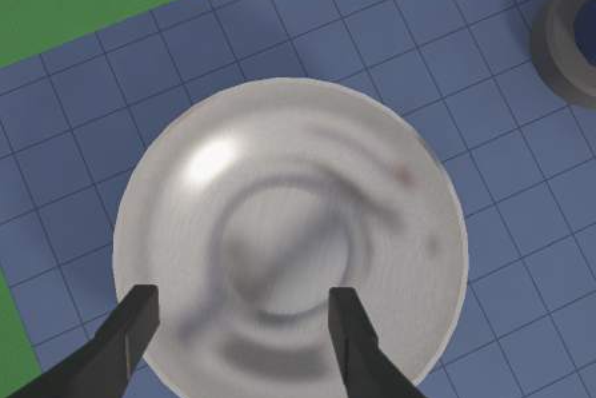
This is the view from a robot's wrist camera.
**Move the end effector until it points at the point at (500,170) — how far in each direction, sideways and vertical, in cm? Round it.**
Right by 16 centimetres / up by 3 centimetres

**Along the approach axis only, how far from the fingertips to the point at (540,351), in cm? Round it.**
12 centimetres

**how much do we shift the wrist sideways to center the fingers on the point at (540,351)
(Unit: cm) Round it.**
Right by 18 centimetres

